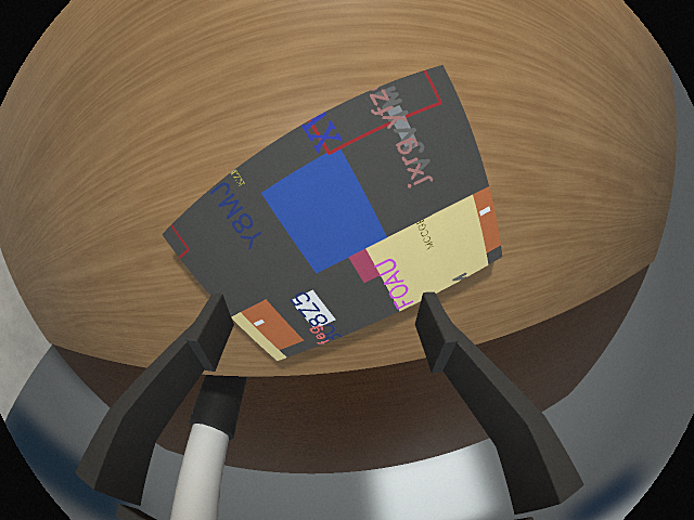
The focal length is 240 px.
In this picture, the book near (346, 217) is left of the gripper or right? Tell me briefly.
Right, no doubt.
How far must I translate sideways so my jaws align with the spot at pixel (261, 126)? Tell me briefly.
38 mm to the left or so.
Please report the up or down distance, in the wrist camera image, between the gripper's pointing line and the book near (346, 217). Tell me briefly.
Target offset 28 mm up.
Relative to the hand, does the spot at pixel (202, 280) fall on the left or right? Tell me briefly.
Looks like left.
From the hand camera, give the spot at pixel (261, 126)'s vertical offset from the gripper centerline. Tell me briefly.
About 89 mm up.
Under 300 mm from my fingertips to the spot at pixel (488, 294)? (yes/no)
Yes
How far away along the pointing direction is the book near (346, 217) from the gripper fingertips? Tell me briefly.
56 mm from the fingertips.
